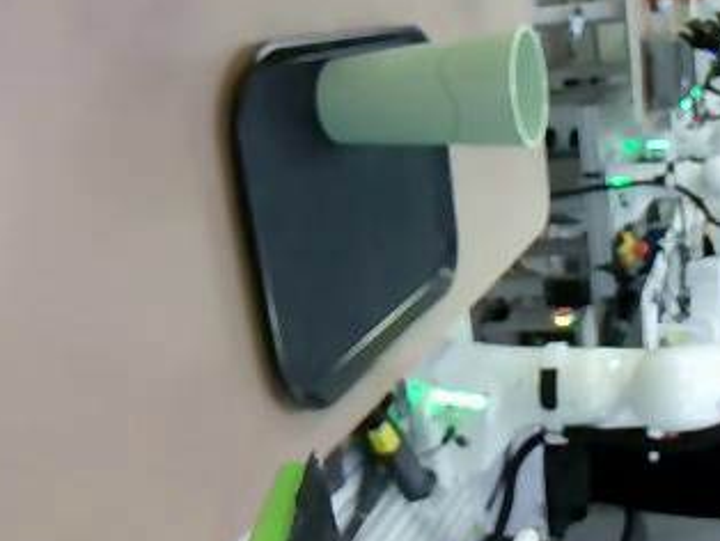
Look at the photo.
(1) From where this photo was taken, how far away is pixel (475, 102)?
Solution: ~55.7 centimeters
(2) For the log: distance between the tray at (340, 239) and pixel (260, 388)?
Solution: ~15.1 centimeters
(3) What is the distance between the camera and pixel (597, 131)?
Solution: ~241.2 centimeters
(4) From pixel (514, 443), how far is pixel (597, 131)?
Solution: ~147.0 centimeters
